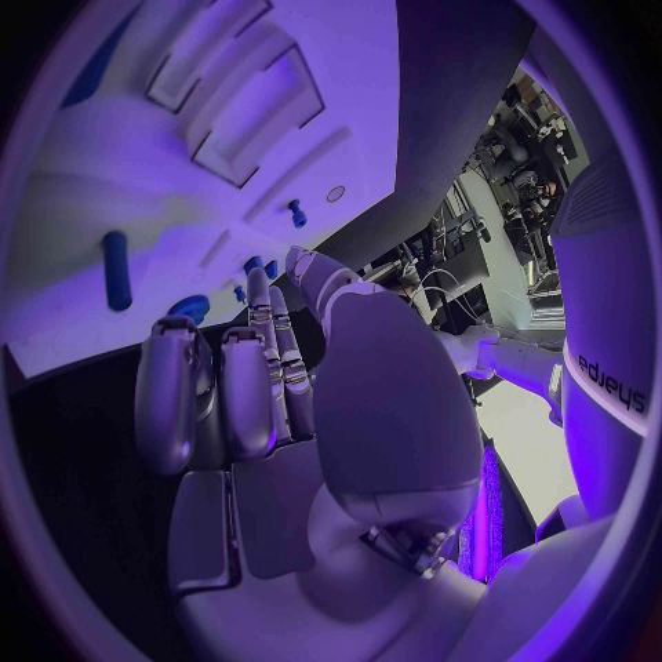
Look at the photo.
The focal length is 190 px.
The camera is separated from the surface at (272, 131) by 8.0 centimetres.
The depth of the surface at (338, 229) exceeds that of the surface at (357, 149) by 15.3 centimetres.
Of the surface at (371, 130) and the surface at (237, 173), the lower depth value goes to the surface at (237, 173).
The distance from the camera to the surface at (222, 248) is 17.2 centimetres.
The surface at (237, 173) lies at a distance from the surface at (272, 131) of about 2.9 centimetres.
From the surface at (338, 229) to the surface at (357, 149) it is 15.4 centimetres.
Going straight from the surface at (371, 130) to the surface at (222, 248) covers 17.4 centimetres.
